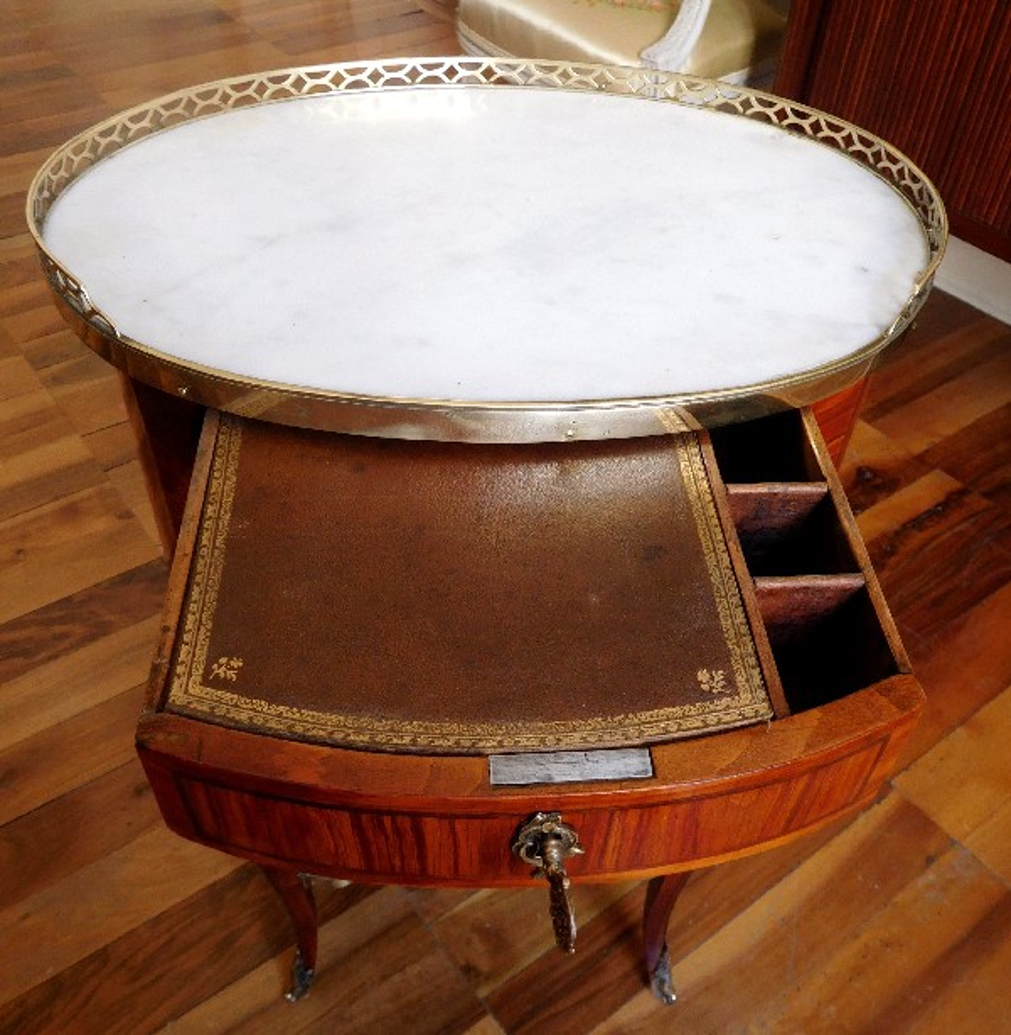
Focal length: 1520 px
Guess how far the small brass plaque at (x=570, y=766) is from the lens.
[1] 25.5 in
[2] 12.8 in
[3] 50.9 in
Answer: [1] 25.5 in
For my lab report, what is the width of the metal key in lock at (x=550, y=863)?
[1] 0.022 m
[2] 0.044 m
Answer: [1] 0.022 m
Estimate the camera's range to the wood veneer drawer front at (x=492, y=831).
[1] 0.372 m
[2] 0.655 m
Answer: [2] 0.655 m
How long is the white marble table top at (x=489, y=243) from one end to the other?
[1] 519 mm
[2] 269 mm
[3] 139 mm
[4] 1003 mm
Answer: [1] 519 mm
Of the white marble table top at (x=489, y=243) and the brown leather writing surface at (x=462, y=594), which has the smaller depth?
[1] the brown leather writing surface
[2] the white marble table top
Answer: [1] the brown leather writing surface
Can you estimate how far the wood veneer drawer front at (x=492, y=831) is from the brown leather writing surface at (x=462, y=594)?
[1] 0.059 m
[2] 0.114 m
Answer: [2] 0.114 m
